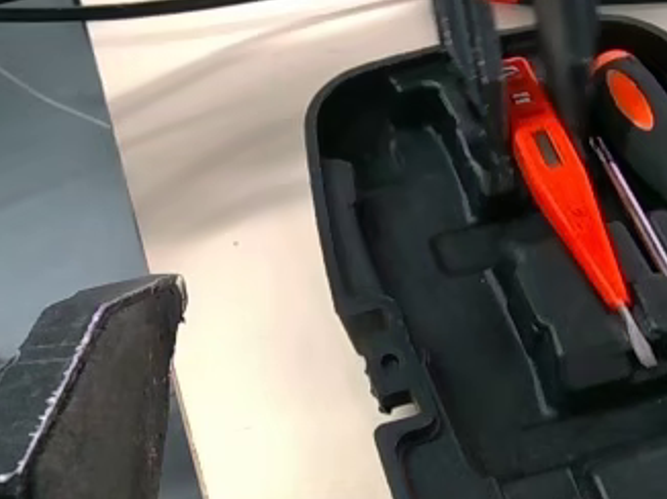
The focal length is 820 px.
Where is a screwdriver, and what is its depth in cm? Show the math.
Position in the image: (545, 154)
Opposite edges: (552, 227), (596, 205)
Size in the image = √((596 - 552)² + (227 - 205)²) = 49 px
Actual size ≈ 1.5 cm
Distance = focal length · actual size / size in the image = 820 · 1.5 / 49 = 25.1 cm
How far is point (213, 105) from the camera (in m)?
0.320
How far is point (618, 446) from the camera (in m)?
0.213
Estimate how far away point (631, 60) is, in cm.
28.5
